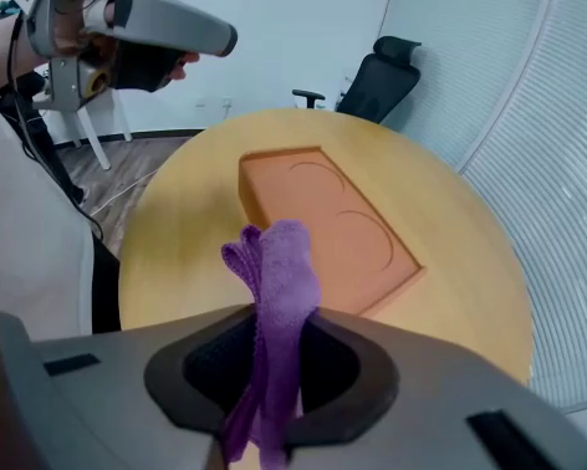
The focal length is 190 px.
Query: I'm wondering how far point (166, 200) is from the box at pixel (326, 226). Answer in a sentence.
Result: I get 0.259 m.
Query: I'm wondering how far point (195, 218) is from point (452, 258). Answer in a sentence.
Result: I get 0.487 m.
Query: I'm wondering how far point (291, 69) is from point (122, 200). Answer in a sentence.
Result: I get 1.797 m.
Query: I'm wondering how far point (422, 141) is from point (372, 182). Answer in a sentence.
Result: I get 0.848 m.
